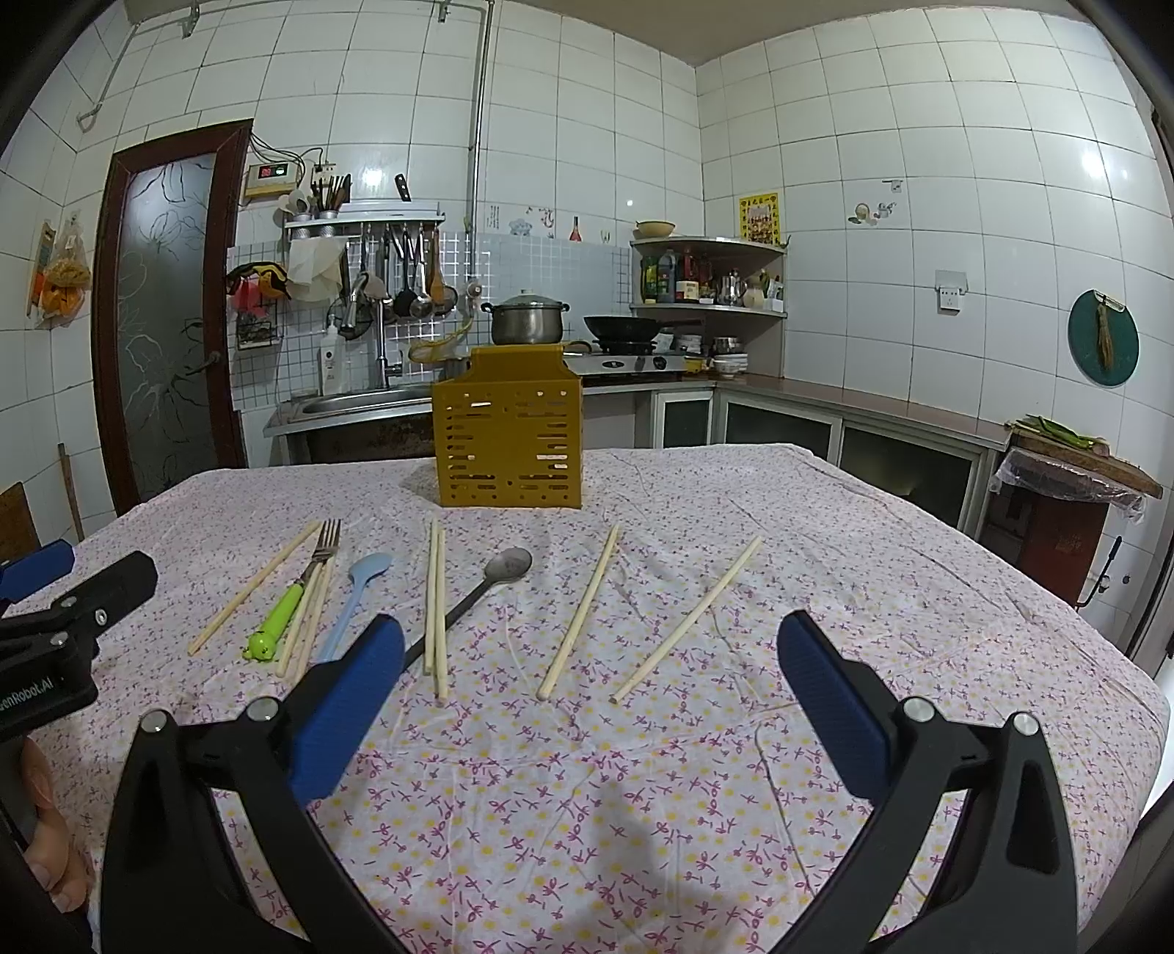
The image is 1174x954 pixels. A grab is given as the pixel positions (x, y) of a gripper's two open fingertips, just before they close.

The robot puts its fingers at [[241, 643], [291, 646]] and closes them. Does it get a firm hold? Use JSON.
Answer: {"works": true}

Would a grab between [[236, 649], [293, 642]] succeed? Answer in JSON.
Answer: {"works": true}

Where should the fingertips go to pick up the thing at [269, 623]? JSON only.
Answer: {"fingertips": [[252, 614], [318, 613]]}

